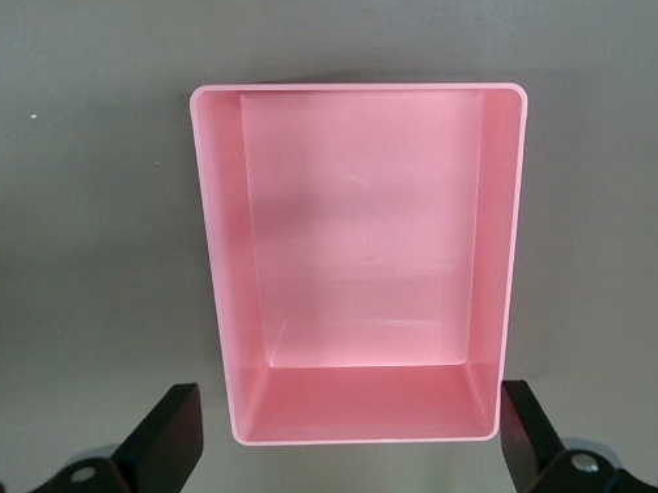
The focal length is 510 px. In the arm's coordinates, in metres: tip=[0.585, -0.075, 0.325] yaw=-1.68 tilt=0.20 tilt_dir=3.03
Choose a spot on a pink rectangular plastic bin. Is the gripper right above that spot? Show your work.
Pink rectangular plastic bin: at (360, 203)
Where the gripper would land: (369, 160)
Offset right in the picture: about -0.010 m
Offset up in the picture: about -0.042 m
Picture right, in the arm's axes = (cos(yaw), sin(yaw)) = (cos(-1.68), sin(-1.68)) = (-0.109, -0.994)
Picture up, in the arm's axes = (-sin(yaw), cos(yaw)) = (0.994, -0.109)
Move = offset right * picture right + offset up * picture up = -0.010 * (-0.109, -0.994) + (-0.042) * (0.994, -0.109) = (-0.041, 0.015) m
New position = tip + move = (0.585, -0.075) + (-0.041, 0.015) = (0.544, -0.060) m
Length of the move = sqrt((-0.041)^2 + 0.015^2) = 0.044 m
Lined up (within 0.02 m)? 0.044 >= 0.02, so no
